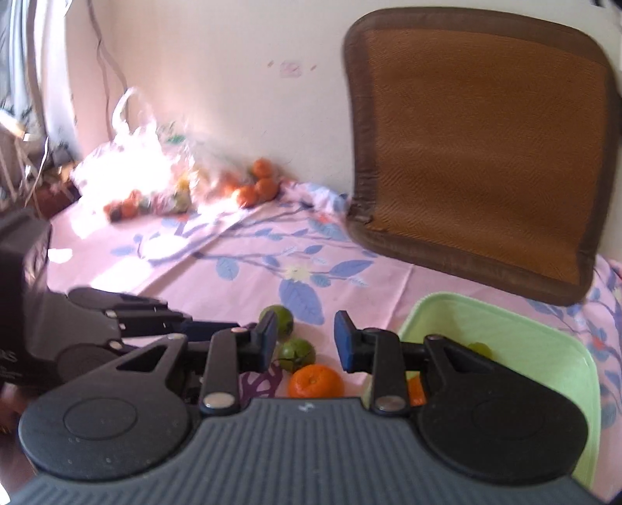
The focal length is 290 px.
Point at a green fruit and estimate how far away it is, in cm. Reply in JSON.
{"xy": [296, 353], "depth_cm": 19.6}
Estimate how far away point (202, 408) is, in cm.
5.3
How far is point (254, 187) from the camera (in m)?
0.46
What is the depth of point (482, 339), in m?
0.19
